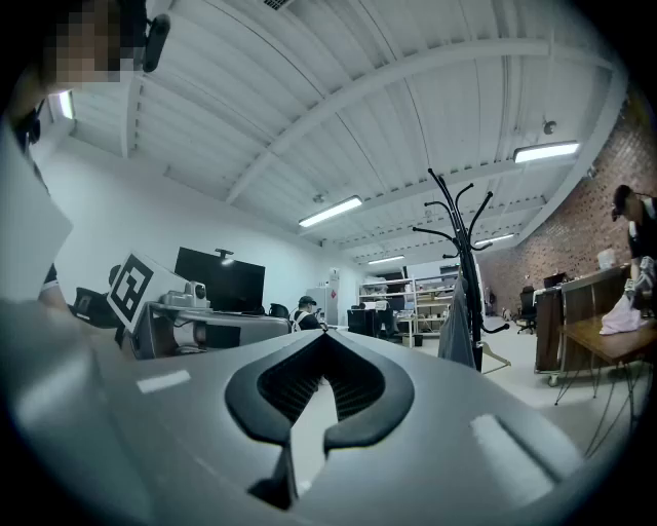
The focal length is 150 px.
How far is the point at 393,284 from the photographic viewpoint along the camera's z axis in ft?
15.465

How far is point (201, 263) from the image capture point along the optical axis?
5.476ft

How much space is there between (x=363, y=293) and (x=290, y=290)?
252.2cm

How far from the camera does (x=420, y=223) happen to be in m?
3.238

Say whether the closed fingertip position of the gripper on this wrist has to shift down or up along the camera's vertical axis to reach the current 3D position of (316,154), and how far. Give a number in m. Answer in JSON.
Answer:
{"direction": "up", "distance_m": 1.332}

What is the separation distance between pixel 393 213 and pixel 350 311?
6.906ft

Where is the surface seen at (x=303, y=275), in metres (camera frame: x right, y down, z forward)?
(-0.568, 0.416, 3.610)

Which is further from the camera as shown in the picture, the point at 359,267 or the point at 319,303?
the point at 359,267

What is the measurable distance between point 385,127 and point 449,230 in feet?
11.435

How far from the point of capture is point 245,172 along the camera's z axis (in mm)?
1826

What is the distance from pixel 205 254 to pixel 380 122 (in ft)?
8.450

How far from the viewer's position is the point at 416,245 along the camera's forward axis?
4531 mm

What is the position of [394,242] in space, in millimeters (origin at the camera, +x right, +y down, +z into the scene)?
(1998, -453, 4368)

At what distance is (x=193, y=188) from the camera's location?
2.007 metres

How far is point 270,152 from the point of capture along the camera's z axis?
4.797ft

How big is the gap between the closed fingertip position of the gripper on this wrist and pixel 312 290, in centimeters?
336.3

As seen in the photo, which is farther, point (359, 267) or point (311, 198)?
point (359, 267)

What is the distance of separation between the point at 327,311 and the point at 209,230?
269.0 cm

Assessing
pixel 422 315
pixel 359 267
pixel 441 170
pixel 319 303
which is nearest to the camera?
pixel 441 170

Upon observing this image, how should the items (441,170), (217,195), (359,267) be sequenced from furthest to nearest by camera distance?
(359,267)
(217,195)
(441,170)

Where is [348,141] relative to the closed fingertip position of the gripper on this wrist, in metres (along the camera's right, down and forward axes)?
(0.248, -1.385, 1.405)

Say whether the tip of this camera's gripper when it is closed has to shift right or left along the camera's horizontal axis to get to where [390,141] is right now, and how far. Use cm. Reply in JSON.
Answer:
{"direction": "right", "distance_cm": 73.5}

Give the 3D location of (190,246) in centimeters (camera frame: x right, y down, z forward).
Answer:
(-211.3, -18.8, 192.8)

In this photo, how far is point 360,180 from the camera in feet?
6.960

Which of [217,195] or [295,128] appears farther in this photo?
[217,195]

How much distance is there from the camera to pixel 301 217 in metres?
3.130

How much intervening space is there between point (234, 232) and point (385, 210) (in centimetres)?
283.3
